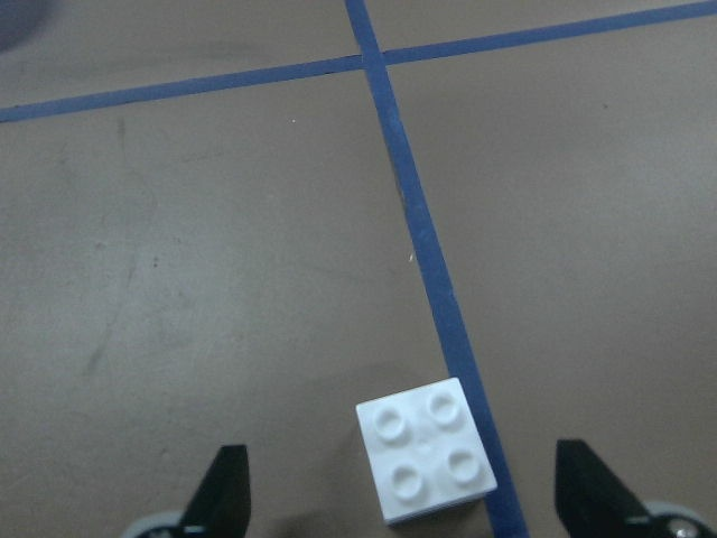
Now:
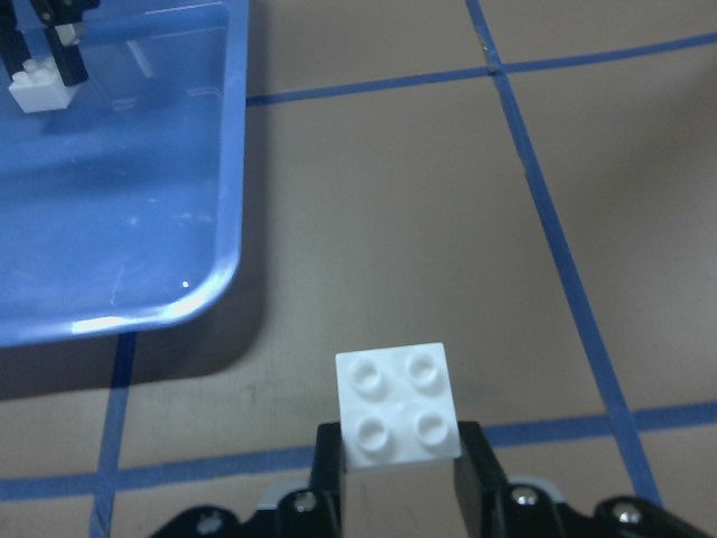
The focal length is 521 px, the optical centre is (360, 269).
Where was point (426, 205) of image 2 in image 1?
out of view
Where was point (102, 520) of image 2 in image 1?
out of view
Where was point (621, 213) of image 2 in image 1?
out of view
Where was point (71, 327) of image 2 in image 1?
out of view
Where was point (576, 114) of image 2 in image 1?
out of view
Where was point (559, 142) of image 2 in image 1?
out of view
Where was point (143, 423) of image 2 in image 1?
out of view
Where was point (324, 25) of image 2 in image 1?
out of view
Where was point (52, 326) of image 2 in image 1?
out of view
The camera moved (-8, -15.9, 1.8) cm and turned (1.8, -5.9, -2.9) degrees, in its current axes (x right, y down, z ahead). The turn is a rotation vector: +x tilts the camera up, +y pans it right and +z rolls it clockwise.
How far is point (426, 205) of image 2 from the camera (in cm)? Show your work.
In image 1: out of view, so can't triangulate
Depth by eye ≈ 30.7 cm
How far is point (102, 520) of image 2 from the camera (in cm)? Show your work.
In image 1: out of view, so can't triangulate
Depth by eye ≈ 23.3 cm
